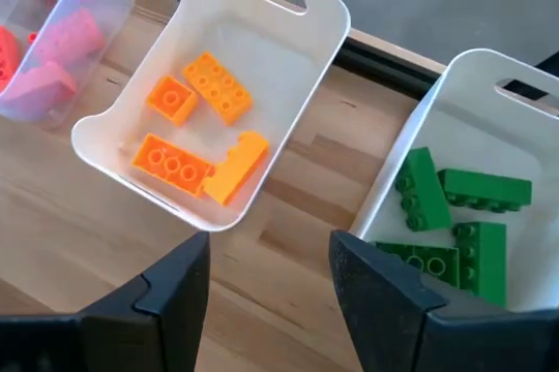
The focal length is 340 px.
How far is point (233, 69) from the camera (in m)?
0.327
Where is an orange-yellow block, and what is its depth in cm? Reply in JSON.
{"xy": [208, 76], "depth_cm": 30.3}
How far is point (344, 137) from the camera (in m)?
0.312
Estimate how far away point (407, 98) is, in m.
0.313
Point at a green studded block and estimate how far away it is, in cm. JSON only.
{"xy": [479, 236], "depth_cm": 25.4}
